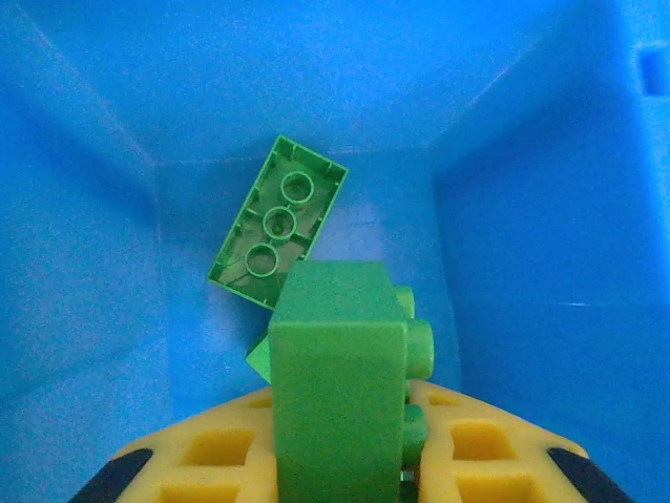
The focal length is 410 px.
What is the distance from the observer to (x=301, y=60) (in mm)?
116

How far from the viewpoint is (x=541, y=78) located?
0.118 meters

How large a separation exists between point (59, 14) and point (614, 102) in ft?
0.415

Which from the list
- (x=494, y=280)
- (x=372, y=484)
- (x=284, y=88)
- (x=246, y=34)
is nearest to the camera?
(x=372, y=484)

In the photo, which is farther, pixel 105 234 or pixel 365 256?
pixel 365 256

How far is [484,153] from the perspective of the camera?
0.151 metres

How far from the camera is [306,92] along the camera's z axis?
0.133 m

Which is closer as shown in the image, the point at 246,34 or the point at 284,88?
the point at 246,34

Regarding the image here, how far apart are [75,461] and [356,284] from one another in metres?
0.081

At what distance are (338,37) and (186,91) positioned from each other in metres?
0.049

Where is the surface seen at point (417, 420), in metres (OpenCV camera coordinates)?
(0.013, 0.027, 0.066)

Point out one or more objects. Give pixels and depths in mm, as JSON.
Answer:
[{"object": "green brick", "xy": [337, 388], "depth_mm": 56}, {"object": "bin", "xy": [523, 156], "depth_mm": 130}]

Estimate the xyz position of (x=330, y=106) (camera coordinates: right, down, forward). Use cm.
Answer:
(-0.2, -5.1, 14.4)

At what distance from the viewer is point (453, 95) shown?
0.481 feet

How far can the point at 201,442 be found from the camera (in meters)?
0.065

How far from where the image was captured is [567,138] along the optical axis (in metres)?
0.111

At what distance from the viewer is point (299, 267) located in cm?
7.8

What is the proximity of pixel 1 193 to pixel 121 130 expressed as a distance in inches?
2.64
